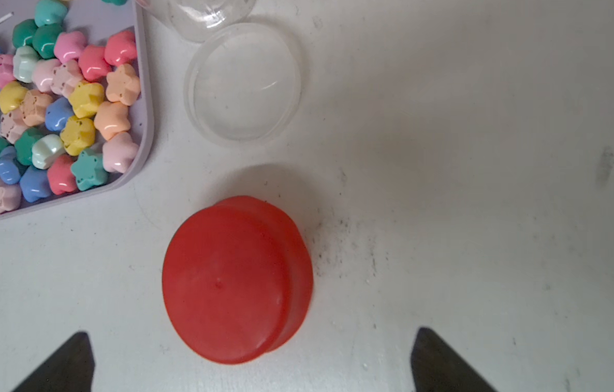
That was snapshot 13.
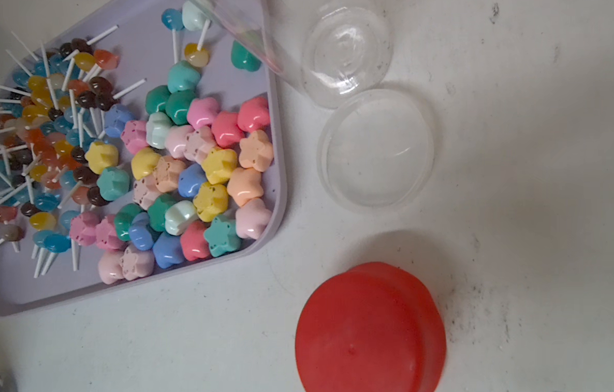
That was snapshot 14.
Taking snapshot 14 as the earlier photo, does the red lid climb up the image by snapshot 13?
yes
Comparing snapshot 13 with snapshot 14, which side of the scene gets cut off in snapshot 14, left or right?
right
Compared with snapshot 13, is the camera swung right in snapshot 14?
no
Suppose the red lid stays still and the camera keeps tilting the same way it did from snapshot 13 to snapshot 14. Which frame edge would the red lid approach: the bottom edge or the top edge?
the bottom edge
